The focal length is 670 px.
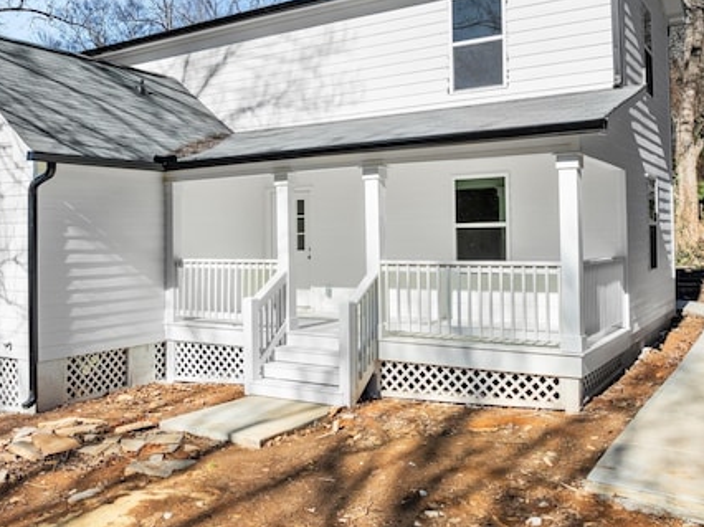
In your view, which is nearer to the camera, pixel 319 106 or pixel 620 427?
pixel 620 427

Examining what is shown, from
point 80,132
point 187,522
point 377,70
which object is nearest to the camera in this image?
point 187,522

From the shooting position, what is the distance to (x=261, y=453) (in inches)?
261

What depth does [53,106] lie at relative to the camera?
9.37m

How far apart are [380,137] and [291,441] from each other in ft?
13.3

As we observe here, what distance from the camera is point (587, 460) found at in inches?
245

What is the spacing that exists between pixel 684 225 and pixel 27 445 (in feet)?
65.4

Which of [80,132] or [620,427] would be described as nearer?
[620,427]

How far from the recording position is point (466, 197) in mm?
10322

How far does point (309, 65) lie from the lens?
11486mm

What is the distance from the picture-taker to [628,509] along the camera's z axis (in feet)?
16.7

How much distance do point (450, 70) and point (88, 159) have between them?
5502 millimetres

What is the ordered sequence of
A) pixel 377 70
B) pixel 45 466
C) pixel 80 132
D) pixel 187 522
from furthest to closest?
pixel 377 70, pixel 80 132, pixel 45 466, pixel 187 522

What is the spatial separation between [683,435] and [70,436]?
6.08 meters

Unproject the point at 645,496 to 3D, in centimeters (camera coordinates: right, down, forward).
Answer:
(211, 168, 514)

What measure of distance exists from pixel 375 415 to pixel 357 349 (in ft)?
2.65

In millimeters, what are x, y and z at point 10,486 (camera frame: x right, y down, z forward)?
(-3041, 1987, 5813)

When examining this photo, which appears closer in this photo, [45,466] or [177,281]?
[45,466]

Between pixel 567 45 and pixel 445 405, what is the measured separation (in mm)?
5232

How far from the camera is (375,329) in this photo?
28.3 ft

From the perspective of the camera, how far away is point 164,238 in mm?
10175

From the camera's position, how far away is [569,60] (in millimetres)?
9402

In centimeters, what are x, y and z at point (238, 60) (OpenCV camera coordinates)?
(-215, -386, 1232)
